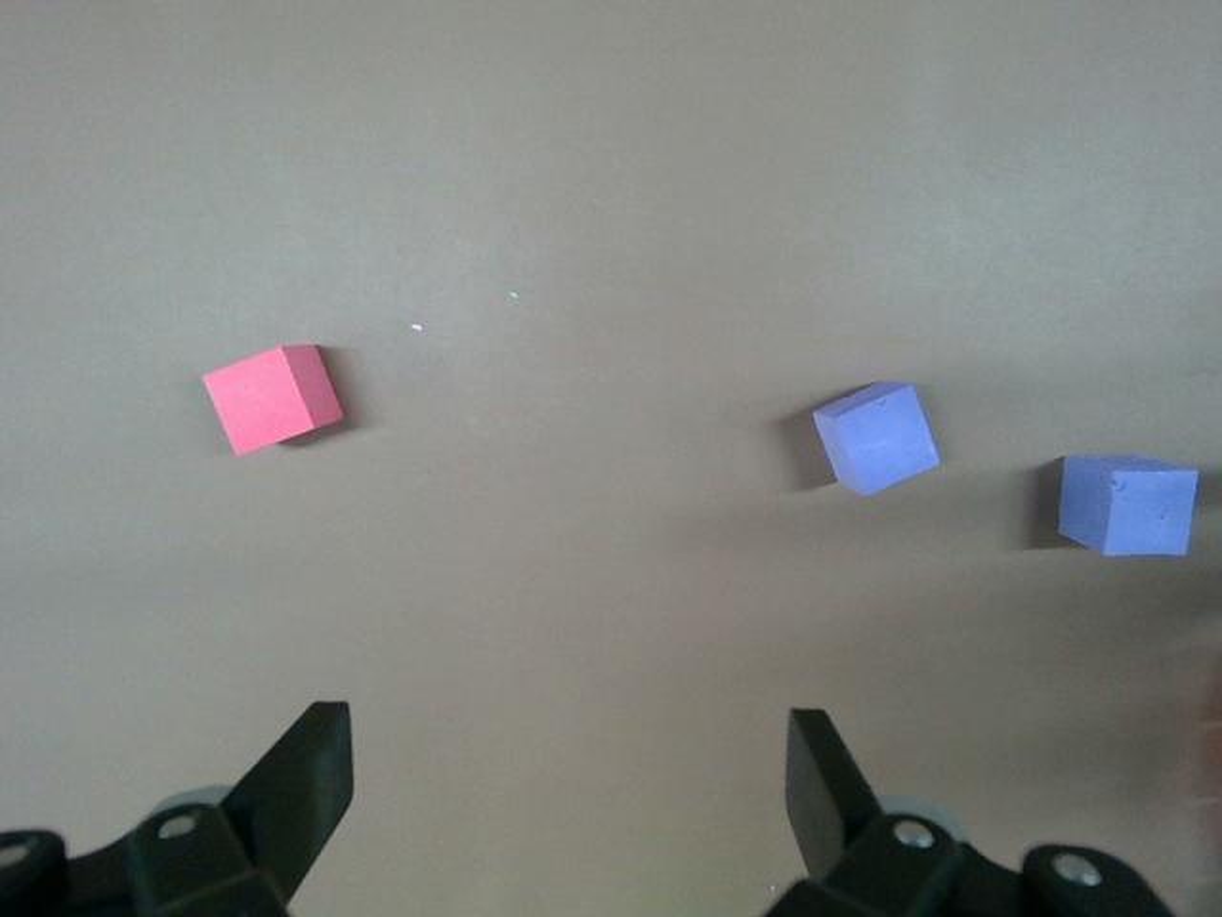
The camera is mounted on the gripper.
For my lab report, what is the width of the pink matte foam cube?
Answer:
Best guess: 0.078 metres.
What's the distance from my viewpoint to the pink matte foam cube?
Answer:
The pink matte foam cube sits about 0.505 metres away.
